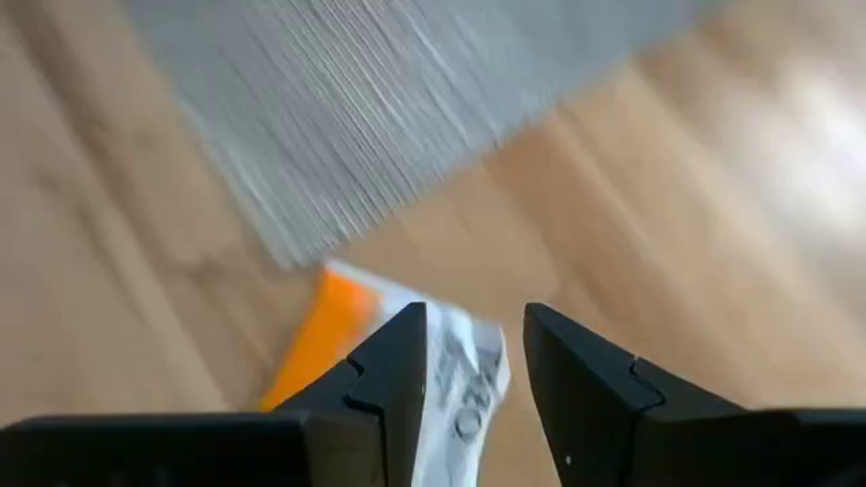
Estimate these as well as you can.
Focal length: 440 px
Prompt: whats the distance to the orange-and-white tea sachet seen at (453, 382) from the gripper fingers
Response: 6.6 centimeters.

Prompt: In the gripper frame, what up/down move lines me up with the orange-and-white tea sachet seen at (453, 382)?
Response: Down by 5.1 centimeters.

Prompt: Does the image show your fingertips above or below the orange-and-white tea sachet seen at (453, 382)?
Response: Above.

